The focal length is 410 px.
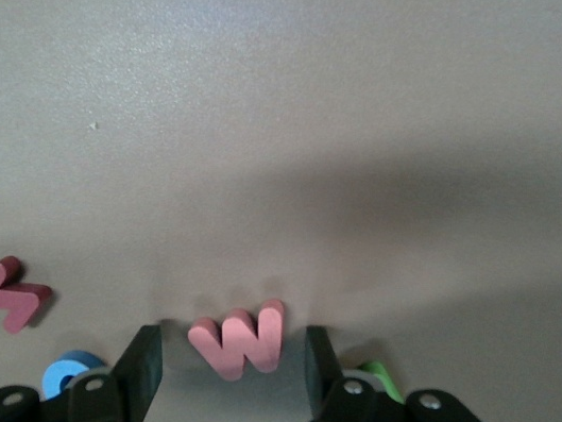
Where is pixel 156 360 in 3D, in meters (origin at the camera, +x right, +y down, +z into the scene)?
(-0.047, 0.056, 0.153)

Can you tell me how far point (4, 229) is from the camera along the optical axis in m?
0.156

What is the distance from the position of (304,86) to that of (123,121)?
0.065 m

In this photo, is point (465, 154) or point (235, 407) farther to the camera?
point (235, 407)

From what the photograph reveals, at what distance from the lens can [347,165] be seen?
0.140 metres

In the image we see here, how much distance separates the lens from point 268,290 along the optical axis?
0.151m

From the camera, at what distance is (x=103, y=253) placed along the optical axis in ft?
0.507

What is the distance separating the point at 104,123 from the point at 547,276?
162 mm

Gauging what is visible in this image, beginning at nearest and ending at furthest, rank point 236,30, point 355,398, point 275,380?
point 355,398, point 236,30, point 275,380

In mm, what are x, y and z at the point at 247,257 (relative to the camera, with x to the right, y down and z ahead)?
(-12, 17, 150)

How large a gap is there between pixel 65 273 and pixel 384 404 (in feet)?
0.407

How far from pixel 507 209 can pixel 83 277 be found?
155 mm

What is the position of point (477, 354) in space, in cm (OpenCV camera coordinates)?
(6.9, 5.1, 14.9)

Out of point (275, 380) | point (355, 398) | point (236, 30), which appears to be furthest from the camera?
point (275, 380)

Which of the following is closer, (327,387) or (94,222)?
(327,387)

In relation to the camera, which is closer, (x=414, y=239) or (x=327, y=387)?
(x=327, y=387)

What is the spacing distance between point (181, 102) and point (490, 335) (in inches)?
5.31

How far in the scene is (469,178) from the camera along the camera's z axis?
0.137m

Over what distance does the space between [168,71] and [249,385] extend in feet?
0.395

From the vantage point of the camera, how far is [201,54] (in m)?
0.137

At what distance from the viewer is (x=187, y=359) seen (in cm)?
16.0

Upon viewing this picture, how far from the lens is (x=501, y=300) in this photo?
144 mm

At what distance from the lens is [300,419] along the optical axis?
16.1 centimetres
